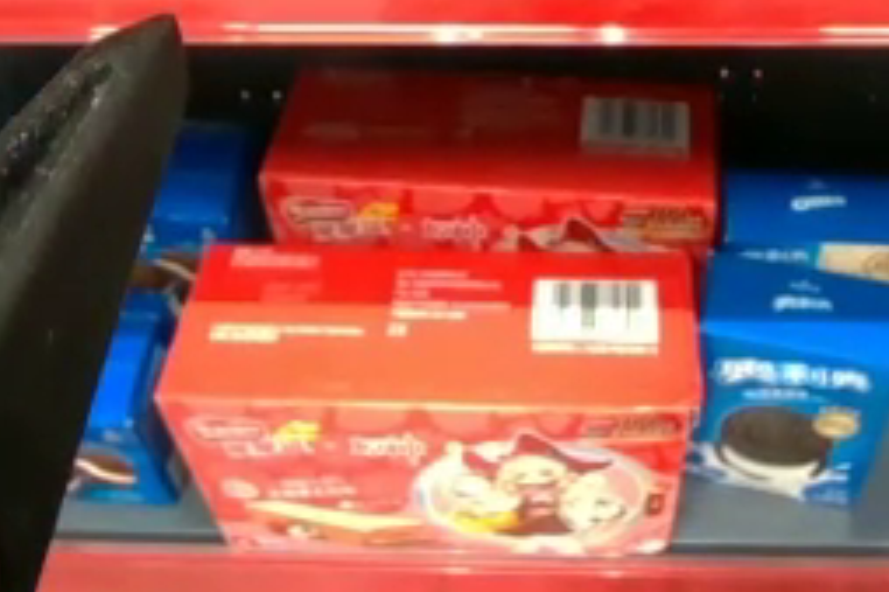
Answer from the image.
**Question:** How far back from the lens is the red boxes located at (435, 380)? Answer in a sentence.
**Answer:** Looking through the camera, the red boxes located at (435, 380) is about 50.4 cm away.

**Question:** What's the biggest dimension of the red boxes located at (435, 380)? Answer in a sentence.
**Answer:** The maximum extent of the red boxes located at (435, 380) is roughly 23.6 cm.

